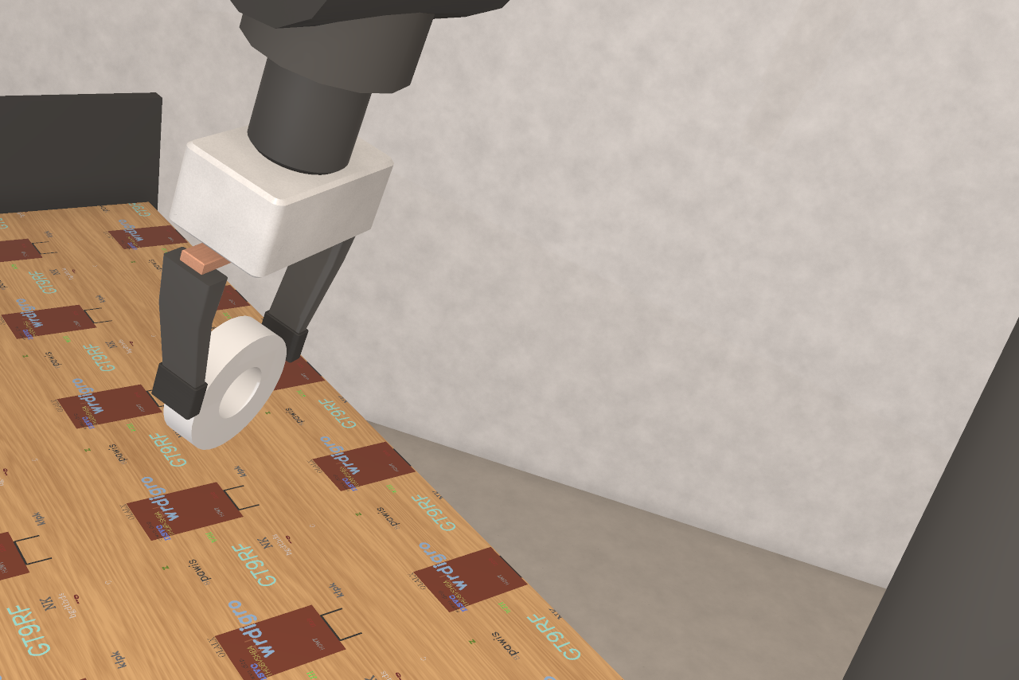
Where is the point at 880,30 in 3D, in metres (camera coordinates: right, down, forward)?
(0.678, -0.565, 2.106)

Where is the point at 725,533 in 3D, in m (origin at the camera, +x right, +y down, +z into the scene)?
(0.492, 0.439, 2.623)

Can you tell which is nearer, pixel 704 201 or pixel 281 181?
pixel 281 181

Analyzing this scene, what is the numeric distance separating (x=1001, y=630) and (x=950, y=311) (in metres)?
2.095

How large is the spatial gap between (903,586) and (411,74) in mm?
293

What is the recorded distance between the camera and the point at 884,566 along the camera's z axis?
254.2 cm

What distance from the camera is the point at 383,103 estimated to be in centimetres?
244.3

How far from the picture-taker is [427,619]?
86.2 cm

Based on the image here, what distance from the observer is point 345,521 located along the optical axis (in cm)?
94.7

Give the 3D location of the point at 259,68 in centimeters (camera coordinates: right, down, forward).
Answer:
(-54.1, -58.8, 249.2)

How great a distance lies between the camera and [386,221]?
8.374 ft

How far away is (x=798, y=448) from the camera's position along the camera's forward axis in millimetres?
2487

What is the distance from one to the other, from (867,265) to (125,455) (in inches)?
66.50

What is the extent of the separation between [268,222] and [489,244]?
79.34 inches

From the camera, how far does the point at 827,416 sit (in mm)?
2438

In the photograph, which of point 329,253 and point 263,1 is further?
point 329,253

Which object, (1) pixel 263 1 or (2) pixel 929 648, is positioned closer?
(2) pixel 929 648

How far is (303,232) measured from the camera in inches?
20.49

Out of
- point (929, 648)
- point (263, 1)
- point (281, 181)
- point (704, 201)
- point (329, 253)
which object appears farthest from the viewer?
point (704, 201)

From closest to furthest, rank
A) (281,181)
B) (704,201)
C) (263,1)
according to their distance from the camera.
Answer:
1. (263,1)
2. (281,181)
3. (704,201)

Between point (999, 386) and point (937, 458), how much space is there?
223.1 cm

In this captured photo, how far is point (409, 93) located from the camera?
2416mm
